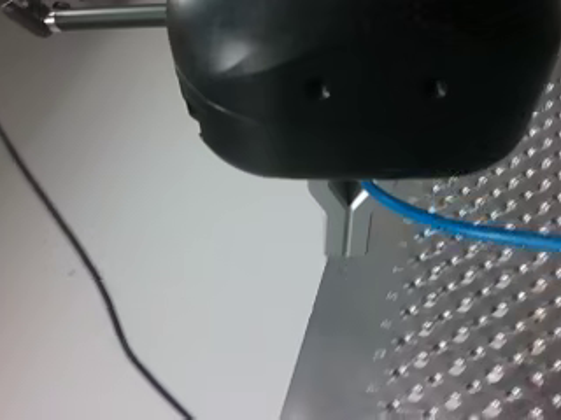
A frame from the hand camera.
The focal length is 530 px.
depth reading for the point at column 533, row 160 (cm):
36.9
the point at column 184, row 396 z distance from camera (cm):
32.9
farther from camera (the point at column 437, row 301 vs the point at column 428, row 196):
point at column 428, row 196
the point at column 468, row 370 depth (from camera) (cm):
29.1
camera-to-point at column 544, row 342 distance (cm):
28.9
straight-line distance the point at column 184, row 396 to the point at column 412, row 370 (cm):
14.0
